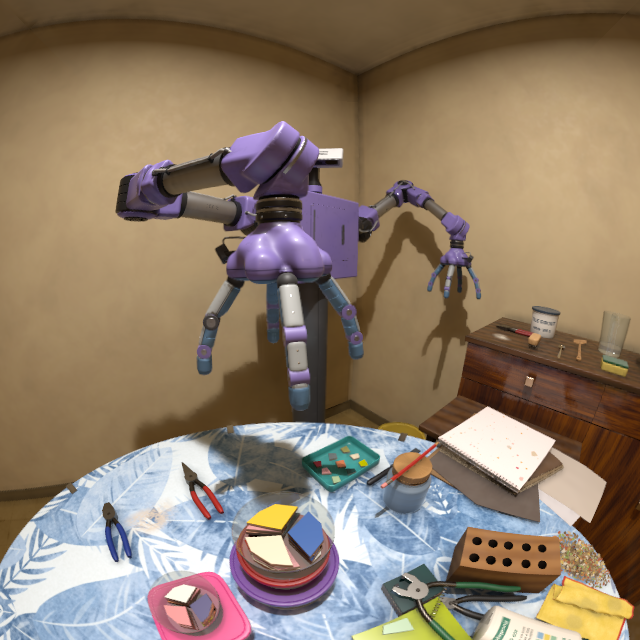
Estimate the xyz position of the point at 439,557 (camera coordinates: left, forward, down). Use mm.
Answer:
(-201, 318, 399)

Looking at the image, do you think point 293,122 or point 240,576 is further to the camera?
point 293,122

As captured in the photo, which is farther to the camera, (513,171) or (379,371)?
(379,371)

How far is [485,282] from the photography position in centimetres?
117.9

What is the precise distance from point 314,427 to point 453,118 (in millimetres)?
1584

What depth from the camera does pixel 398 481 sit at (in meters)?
0.424

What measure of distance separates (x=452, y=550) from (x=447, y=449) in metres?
0.279

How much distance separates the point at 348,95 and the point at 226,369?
1.977 meters

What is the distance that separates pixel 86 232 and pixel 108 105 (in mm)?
625

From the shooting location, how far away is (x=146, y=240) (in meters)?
1.066

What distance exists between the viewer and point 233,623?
0.594 feet

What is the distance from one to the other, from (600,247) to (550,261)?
9.97 inches

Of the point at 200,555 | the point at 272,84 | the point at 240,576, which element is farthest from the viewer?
the point at 272,84

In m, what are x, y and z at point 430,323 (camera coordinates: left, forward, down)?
(-0.618, 1.478, 0.020)

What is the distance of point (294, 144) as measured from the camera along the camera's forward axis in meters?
0.280

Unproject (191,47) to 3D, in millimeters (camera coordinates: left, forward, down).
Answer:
(682, 854, -1445)

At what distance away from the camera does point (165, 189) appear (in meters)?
0.384

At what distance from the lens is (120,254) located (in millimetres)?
1004

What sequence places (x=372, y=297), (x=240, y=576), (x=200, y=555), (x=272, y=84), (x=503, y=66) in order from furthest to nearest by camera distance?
(x=372, y=297) → (x=272, y=84) → (x=503, y=66) → (x=200, y=555) → (x=240, y=576)

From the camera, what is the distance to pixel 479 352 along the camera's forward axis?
0.817 meters

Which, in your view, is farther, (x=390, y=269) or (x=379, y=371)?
(x=379, y=371)

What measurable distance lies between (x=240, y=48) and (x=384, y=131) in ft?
3.408

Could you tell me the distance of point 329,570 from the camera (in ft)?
0.918
